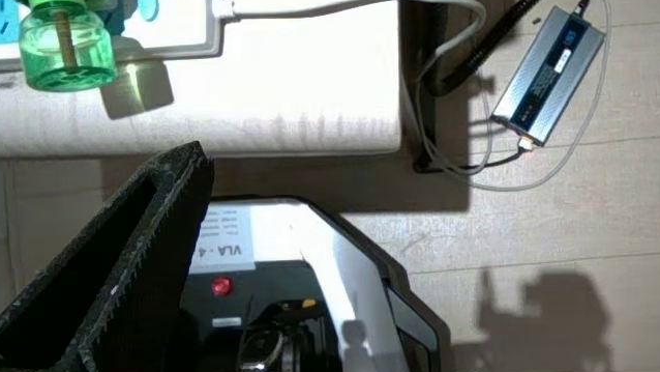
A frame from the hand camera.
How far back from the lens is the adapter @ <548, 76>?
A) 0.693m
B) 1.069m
B)
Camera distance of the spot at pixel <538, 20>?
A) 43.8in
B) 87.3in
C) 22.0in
A)
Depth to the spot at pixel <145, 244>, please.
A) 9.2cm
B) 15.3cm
A)
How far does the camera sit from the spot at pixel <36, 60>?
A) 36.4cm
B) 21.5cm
A)
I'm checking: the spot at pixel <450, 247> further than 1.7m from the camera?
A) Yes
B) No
B)
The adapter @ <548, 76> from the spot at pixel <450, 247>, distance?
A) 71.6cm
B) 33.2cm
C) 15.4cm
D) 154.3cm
B)
